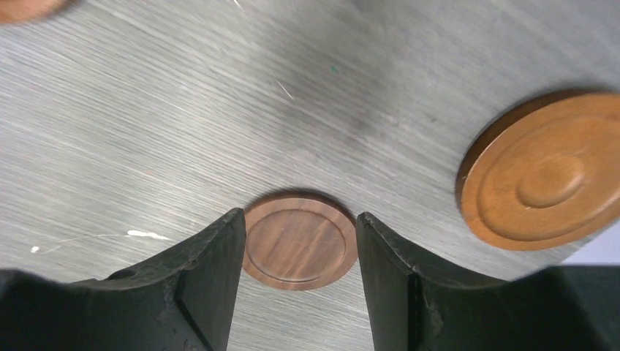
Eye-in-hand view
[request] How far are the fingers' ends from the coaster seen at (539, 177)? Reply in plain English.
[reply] 150 mm from the fingertips.
